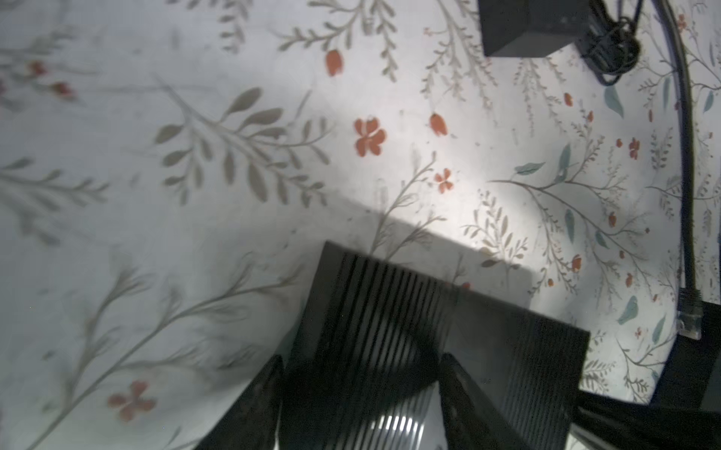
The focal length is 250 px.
**Question:** Estimate the camera's range to the spot at pixel (174,303).
**Answer:** 8.7 cm

**Question:** Along the viewing direction, how far away is the spot at pixel (257,62)?
**Answer:** 9.4 cm

**Question:** Let me check the distance from the spot at pixel (257,62) to the spot at pixel (390,351).
**Answer:** 11.0 cm

**Question:** Distance of the spot at pixel (320,372) from the lens?
**Answer:** 8.0 cm

**Question:** What's the distance to the spot at pixel (476,142) from the camera position?
**Answer:** 13.8 cm

**Question:** Camera-to-spot at pixel (314,355) range?
**Answer:** 8.1 cm

